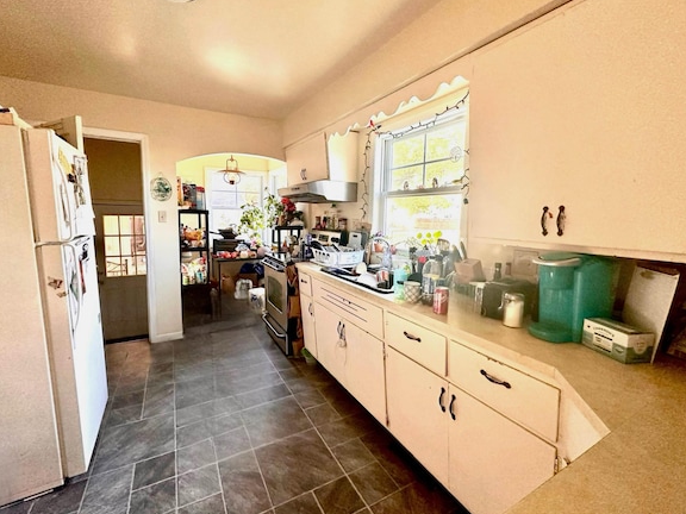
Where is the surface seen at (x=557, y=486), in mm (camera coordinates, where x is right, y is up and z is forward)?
(375, -400, 550)

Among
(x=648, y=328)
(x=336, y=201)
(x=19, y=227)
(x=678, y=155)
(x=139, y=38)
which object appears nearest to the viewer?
(x=678, y=155)

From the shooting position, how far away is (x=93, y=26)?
1.69m

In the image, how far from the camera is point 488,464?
1.23 meters

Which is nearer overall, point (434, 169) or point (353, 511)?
point (353, 511)

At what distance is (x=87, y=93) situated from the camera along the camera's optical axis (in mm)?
2667

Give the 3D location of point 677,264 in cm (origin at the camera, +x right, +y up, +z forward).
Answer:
(128, -3, 119)

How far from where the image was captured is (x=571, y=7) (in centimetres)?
108

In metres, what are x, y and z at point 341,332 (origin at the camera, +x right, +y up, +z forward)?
(-0.02, -0.54, 2.20)

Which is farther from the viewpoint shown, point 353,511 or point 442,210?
point 442,210

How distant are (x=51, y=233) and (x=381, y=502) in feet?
6.71

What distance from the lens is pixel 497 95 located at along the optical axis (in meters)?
1.36

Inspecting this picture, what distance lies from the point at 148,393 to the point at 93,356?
653 millimetres

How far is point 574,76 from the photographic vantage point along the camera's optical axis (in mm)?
1093

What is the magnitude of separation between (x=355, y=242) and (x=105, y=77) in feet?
8.35

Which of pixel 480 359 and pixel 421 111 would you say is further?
pixel 421 111

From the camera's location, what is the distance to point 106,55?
6.66 ft

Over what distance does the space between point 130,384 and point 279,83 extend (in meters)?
2.82

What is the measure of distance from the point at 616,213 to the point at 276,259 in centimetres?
273

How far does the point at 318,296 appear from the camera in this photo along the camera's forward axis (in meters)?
2.51

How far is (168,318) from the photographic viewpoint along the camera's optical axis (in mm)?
3284

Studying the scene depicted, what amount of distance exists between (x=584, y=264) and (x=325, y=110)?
2.24m

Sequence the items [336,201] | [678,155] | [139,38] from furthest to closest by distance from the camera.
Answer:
[336,201]
[139,38]
[678,155]
